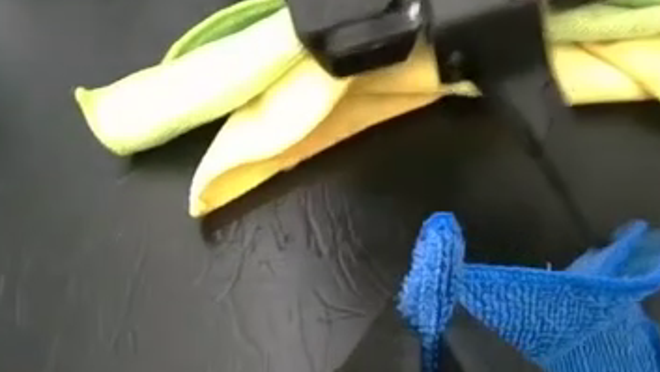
Which one is deeper in the image, the spot at column 247, row 150 or the spot at column 520, row 57?
spot at column 247, row 150
Any idea how far the spot at column 28, row 270 is from the spot at column 40, row 230? (in millimetres) Just the number.
18
What's the z-distance of the spot at column 163, row 36 from the camera? (in millimetres) Just the number.
311
